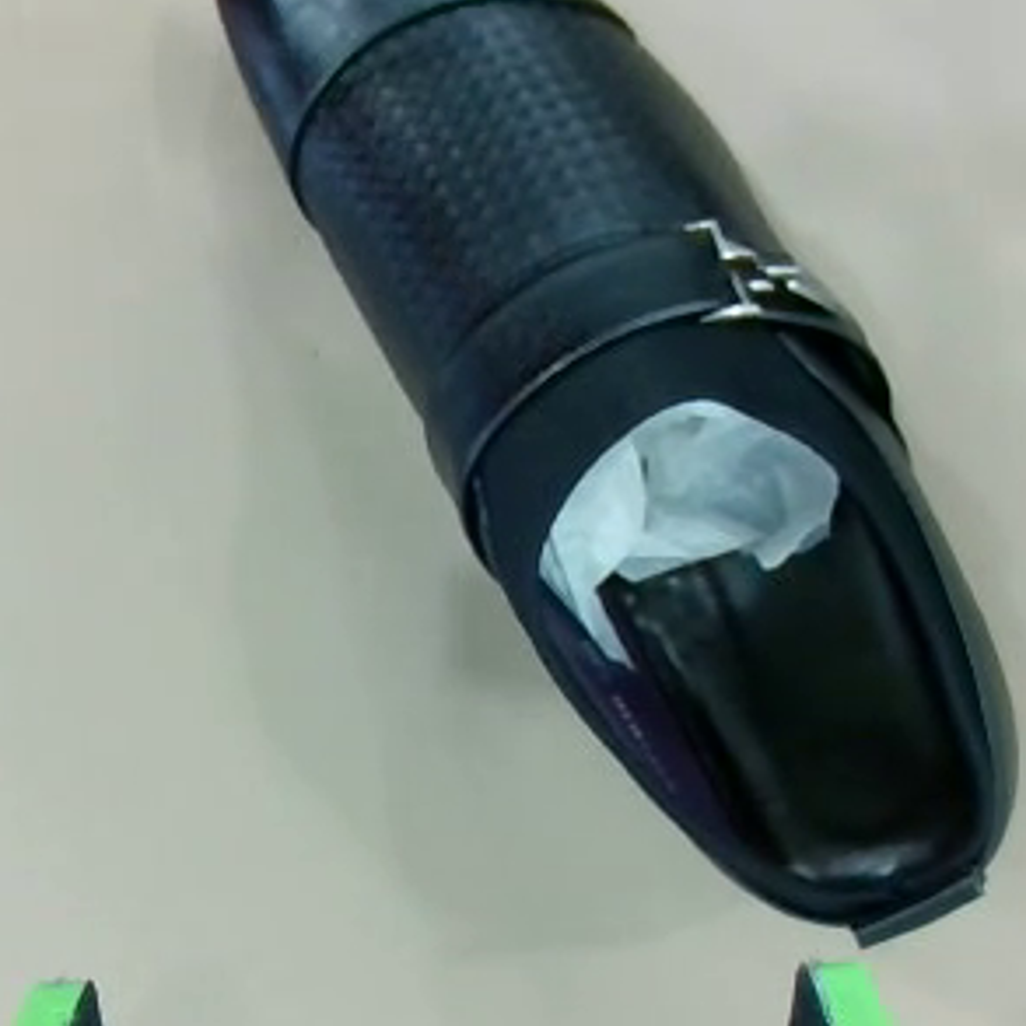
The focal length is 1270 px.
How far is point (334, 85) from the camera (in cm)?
25.1
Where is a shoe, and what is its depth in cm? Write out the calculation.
Pixel: (583, 295)
Endpoints: (440, 472), (818, 281)
Apparent span = √((818 − 440)² + (472 − 281)²) = 424 px
Real span ≈ 7.8 cm
Depth = focal length × real span ÷ apparent span = 1270 × 7.8 ÷ 424 = 23.4 cm
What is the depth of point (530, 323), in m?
0.216
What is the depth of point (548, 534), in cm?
21.1
